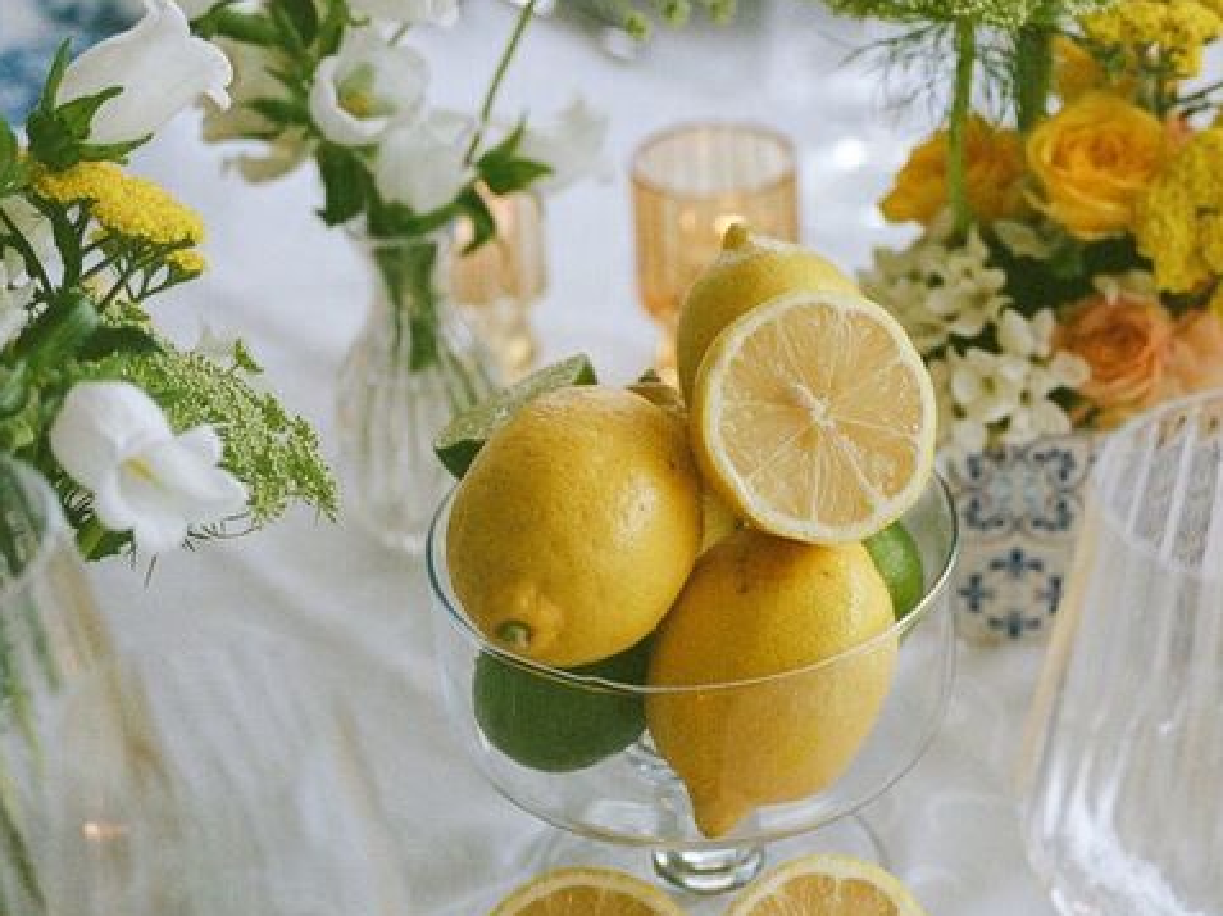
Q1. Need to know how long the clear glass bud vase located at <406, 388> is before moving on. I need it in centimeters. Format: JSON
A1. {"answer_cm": 9.9}

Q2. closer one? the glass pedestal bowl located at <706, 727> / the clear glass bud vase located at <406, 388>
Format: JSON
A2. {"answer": "glass pedestal bowl"}

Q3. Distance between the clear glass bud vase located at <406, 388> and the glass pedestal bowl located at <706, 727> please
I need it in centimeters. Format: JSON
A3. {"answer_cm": 29.0}

